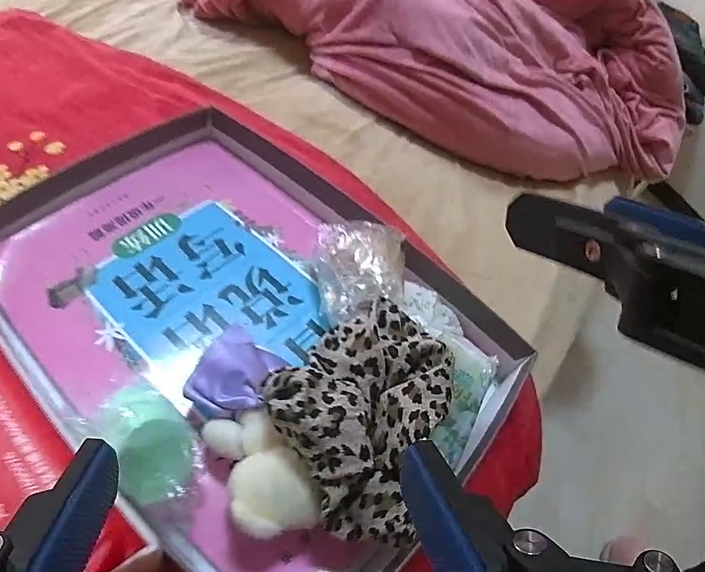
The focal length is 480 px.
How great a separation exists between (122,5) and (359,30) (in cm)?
38.2

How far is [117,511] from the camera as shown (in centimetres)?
12.8

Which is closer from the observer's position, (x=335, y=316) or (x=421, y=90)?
(x=335, y=316)

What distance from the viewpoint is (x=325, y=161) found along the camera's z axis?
372mm

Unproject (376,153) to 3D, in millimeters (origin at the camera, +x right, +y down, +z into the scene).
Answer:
(24, -121, 426)

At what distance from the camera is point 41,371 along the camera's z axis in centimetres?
21.3

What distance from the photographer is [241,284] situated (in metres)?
0.286

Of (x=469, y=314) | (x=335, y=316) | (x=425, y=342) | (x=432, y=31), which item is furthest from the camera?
(x=432, y=31)

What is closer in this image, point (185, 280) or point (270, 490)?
point (270, 490)

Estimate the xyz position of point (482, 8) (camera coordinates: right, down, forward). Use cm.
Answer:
(16.0, -31.1, 46.2)

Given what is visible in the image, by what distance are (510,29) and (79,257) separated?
51.4 centimetres

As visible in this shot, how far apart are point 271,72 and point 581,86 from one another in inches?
16.31

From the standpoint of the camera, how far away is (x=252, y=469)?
18.6 cm

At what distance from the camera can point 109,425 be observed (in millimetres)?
167

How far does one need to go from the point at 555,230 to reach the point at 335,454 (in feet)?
0.370

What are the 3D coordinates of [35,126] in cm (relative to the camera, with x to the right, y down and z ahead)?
(-26.7, -14.7, 33.2)

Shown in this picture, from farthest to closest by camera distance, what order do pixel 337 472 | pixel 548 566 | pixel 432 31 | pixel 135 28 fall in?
pixel 135 28 → pixel 432 31 → pixel 337 472 → pixel 548 566

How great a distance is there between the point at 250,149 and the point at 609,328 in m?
1.162

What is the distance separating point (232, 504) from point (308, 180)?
0.750 ft

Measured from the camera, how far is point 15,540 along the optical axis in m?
0.062

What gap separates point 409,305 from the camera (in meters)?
0.288

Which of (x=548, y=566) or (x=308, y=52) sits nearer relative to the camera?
(x=548, y=566)

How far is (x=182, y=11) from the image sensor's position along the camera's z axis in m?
0.572
